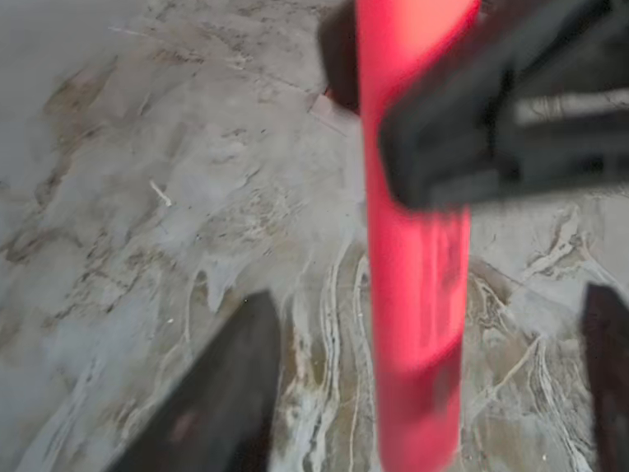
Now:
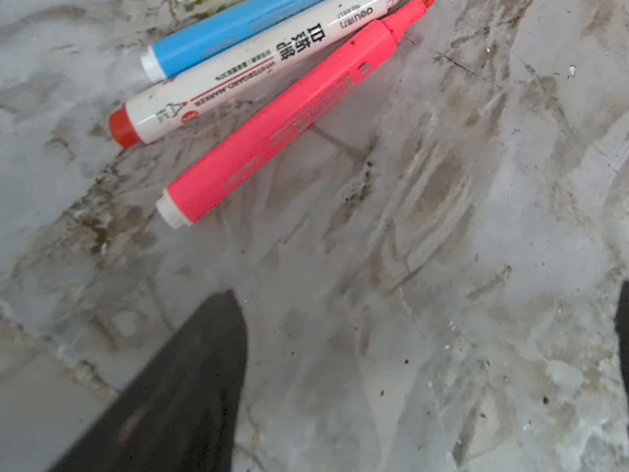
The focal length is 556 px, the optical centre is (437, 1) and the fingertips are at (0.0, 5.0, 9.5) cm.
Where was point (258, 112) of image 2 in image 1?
out of view
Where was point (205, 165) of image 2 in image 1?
out of view
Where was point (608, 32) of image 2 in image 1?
[17, 345]
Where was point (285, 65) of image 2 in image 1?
out of view
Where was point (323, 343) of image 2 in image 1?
out of view
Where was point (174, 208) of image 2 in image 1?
out of view
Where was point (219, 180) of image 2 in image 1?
out of view
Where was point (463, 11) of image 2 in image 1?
out of view
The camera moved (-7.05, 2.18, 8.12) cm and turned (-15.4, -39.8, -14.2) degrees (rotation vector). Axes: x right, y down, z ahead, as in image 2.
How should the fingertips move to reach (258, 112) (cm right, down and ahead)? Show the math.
Match in image 1: out of view, so can't triangulate
Depth by eye ≈ 20.2 cm
Right of the camera ≈ -6.5 cm
Down from the camera ≈ 3.7 cm
From the fingertips = (right, down, depth) − fingertips = (-6.5, 3.7, 20.2) − (0.0, 5.0, 9.5) = (-6.5, -1.3, 10.7) cm
Between the fingers? no
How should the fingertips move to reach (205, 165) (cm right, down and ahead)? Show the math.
Match in image 1: out of view, so can't triangulate
Depth by eye ≈ 19.0 cm
Right of the camera ≈ -7.9 cm
Down from the camera ≈ 5.2 cm
From the fingertips = (right, down, depth) − fingertips = (-7.9, 5.2, 19.0) − (0.0, 5.0, 9.5) = (-7.9, 0.2, 9.5) cm
Between the fingers? no
